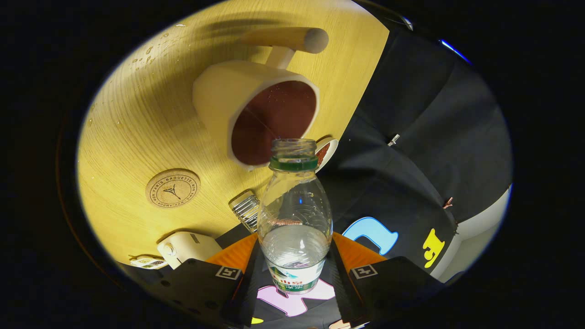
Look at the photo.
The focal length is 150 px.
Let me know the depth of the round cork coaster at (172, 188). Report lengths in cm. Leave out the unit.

16.4

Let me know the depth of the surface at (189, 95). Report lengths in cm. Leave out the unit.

10.6

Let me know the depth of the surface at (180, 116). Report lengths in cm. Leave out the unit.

11.6

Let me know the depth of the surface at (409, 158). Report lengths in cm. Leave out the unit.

82.8

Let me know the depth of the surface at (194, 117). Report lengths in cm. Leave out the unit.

13.3

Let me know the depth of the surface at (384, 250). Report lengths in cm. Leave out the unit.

53.9

